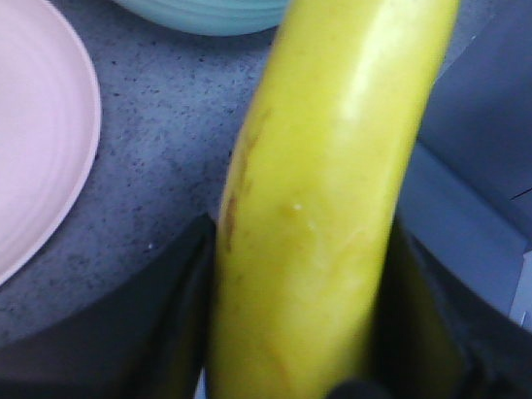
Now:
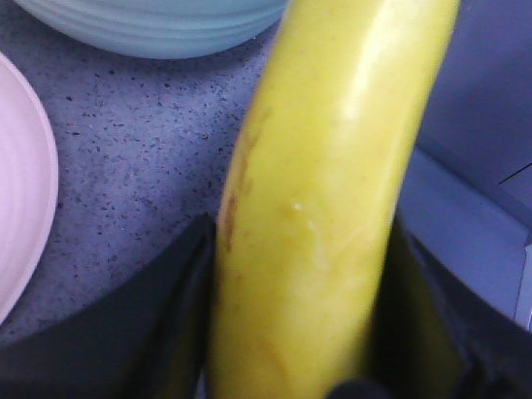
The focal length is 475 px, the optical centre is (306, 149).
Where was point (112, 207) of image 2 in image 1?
[141, 163]
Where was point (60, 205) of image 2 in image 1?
[97, 156]
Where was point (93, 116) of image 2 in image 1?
[134, 80]
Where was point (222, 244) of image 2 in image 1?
on the gripper
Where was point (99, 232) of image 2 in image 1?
[128, 184]
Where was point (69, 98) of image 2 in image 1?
[114, 62]
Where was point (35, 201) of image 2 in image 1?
[77, 148]
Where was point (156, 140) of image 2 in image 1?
[187, 108]
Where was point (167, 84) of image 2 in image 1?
[201, 59]
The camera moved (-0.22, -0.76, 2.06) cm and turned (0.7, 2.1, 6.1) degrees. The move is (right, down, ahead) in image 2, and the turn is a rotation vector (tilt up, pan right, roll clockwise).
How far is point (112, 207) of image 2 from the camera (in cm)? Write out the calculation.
Same point in image 1: (141, 163)
Lens distortion: small
With the camera's turn undone = (141, 163) rotated by (-0.7, -2.1, -6.1) degrees = (124, 188)
Disparity in y = 188 - 207 = -19 px
Pixels from centre = 188 - 149 = 39 px
Depth = (focal length * move down - pixels from centre * move ahead) / disparity = (475 * (-0.76) - 39 * 2.06) / (-19) = (-361 - 80.34) / (-19) = -441.34 / (-19) = 23.2 cm
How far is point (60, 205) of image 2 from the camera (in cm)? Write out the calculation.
Same point in image 1: (97, 156)
Lens distortion: small
With the camera's turn undone = (97, 156) rotated by (-0.7, -2.1, -6.1) degrees = (78, 185)
Disparity in y = 185 - 205 = -20 px
Pixels from centre = 185 - 149 = 36 px
Depth = (focal length * move down - pixels from centre * move ahead) / disparity = (475 * (-0.76) - 36 * 2.06) / (-20) = (-361 - 74.16) / (-20) = -435.16 / (-20) = 21.8 cm
